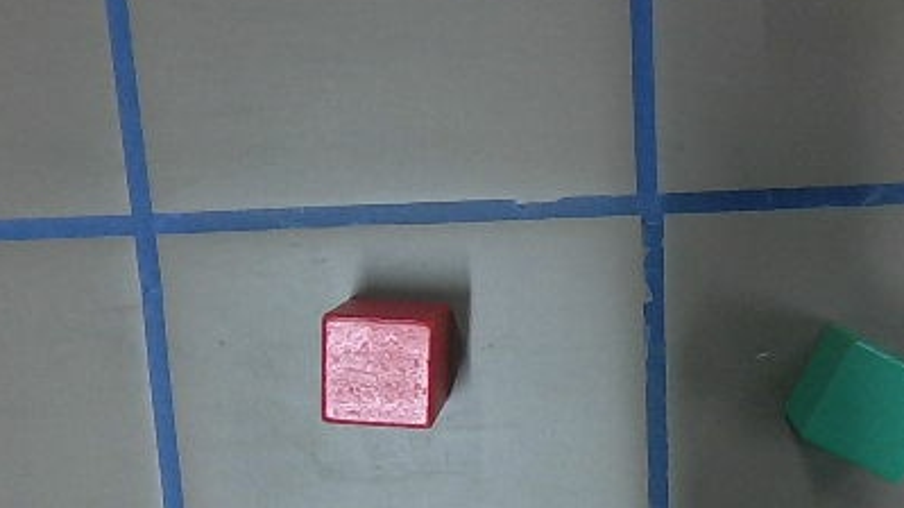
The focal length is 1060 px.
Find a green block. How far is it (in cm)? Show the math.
Position in the image: (862, 402)
Endpoints: (840, 455), (891, 354)
Size in the image = sqrt((891 - 840)**2 + (455 - 354)**2) = 113 px
Physical size ~ 5.2 cm
Depth = focal length * physical size / size in the image = 1060 * 5.2 / 113 = 48.8 cm
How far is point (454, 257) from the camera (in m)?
0.507
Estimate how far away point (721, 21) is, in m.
0.476
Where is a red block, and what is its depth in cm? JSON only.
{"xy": [388, 352], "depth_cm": 45.6}
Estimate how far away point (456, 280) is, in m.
0.510
